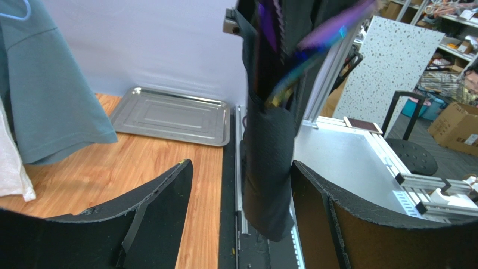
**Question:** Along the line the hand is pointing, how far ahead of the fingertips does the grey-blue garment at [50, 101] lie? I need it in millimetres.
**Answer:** 208 millimetres.

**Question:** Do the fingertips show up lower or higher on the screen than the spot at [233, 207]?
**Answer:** Higher.

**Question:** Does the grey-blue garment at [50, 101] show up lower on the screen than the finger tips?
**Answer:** No.

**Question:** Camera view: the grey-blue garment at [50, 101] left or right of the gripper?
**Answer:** Left.

